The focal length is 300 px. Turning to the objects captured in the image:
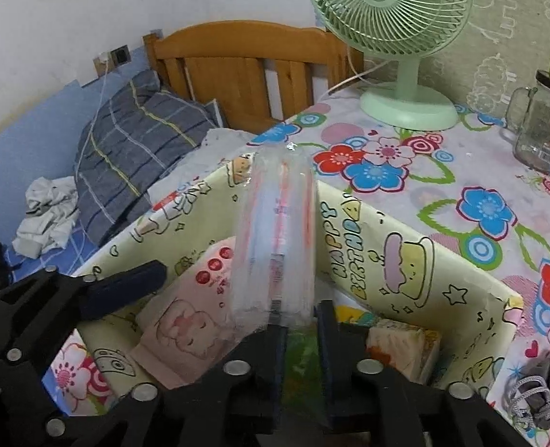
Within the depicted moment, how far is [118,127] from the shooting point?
89.1cm

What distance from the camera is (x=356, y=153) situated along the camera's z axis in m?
0.36

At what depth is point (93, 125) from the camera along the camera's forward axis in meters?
0.92

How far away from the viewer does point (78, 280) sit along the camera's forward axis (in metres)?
0.12

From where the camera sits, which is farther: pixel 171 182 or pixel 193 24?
pixel 193 24

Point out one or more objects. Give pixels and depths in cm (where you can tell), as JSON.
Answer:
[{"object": "clear pack", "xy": [274, 242]}, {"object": "box", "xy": [469, 291], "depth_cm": 11.9}]

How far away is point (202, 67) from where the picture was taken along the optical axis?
2.932ft

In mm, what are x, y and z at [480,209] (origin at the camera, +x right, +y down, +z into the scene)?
(225, -18, 269)

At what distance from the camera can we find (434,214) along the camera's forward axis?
273 mm

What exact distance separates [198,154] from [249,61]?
1.153 feet

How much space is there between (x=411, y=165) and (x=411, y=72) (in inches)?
7.16

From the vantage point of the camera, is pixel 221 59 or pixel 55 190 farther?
pixel 55 190

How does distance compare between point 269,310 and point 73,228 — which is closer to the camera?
point 269,310

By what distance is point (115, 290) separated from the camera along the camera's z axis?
0.13 metres

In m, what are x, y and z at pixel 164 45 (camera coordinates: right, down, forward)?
(-0.444, -0.693, 0.949)

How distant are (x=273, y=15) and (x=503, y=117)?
57.6 cm

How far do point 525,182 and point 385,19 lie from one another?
280mm

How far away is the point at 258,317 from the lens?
124 millimetres
